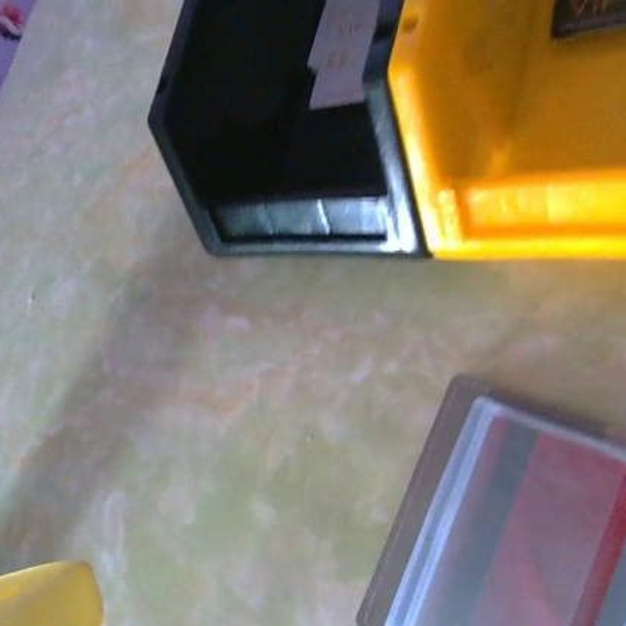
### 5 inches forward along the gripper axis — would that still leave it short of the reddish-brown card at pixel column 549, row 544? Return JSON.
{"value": false}

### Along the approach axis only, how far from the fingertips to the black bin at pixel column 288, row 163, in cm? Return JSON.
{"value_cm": 24.7}

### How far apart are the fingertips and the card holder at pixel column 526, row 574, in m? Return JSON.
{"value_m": 0.115}

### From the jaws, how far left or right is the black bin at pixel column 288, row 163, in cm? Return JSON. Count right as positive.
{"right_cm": -4.3}

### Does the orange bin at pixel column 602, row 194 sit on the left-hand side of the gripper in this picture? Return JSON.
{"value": false}

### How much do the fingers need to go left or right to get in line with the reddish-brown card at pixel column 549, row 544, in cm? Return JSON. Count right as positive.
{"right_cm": 5.8}

